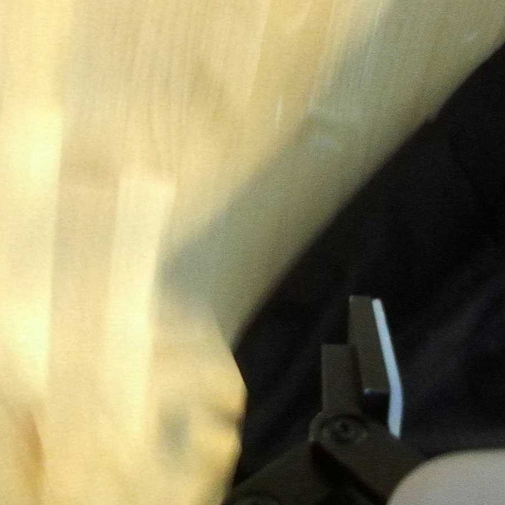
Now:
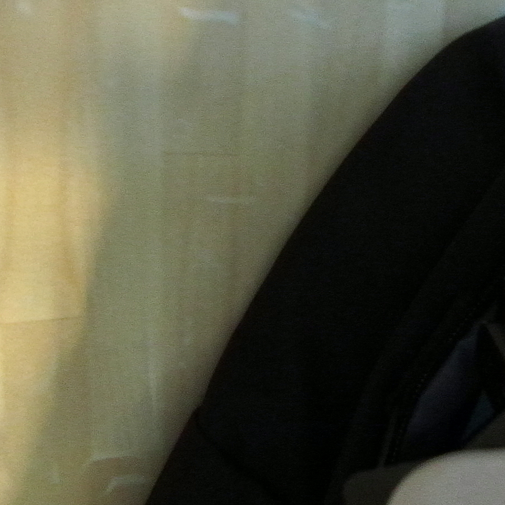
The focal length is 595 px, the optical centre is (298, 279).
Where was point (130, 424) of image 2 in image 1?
[340, 88]
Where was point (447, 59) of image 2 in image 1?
out of view
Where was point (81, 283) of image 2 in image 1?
out of view
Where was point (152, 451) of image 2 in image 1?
[348, 120]
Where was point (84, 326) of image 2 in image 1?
out of view
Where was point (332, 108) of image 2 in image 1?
out of view
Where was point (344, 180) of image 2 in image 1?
out of view
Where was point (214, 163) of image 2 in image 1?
out of view
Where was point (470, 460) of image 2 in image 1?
on the gripper
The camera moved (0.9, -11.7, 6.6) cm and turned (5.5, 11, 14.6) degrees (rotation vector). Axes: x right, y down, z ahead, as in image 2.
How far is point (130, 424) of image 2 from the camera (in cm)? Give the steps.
Same point in image 1: (340, 88)
Lens distortion: small
Corrected for the turn = (340, 88) rotated by (-5.5, -11, -14.6) degrees = (185, 157)
Parallax in y = 157 - 424 = -267 px
Pixels from centre = 157 - 279 = -122 px
Depth = (focal length · move down - pixels from centre · move ahead) / parallax = (595 · (-11.7) - (-122) · 6.6) / (-267) = (-6961.5 - (-805.2)) / (-267) = -6156.3 / (-267) = 23.1 cm
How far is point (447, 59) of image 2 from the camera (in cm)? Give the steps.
Same point in image 1: out of view, so can't triangulate
Depth ≈ 22.4 cm
